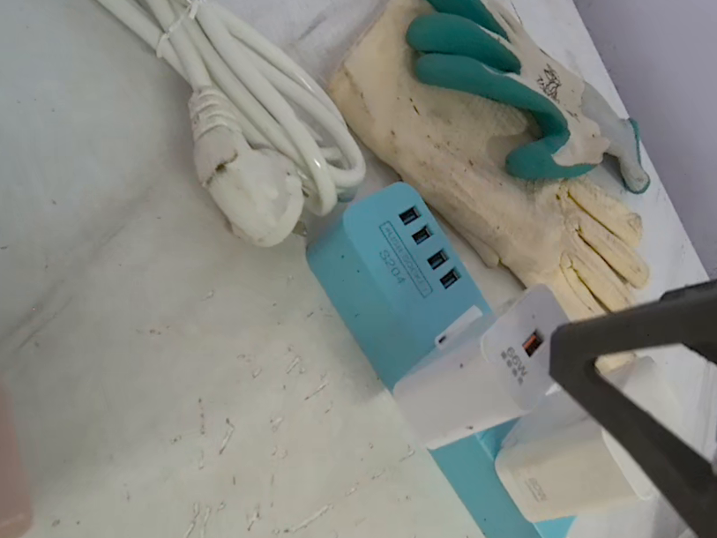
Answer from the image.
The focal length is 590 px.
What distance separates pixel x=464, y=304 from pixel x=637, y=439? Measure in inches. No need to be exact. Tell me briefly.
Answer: 5 in or so.
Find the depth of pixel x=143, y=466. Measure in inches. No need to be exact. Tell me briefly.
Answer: It's about 8 in away.
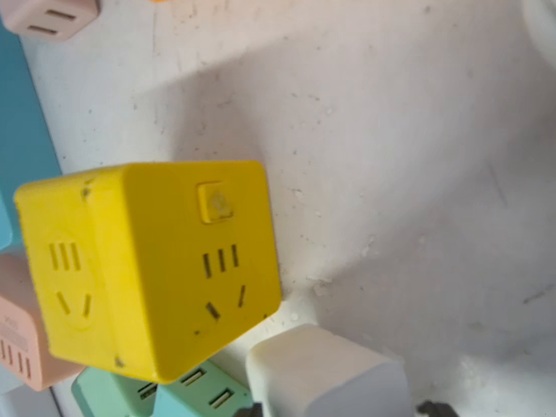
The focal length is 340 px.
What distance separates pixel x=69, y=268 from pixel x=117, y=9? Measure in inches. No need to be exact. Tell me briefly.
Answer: 5 in or so.
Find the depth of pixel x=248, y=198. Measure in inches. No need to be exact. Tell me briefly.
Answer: It's about 5 in away.
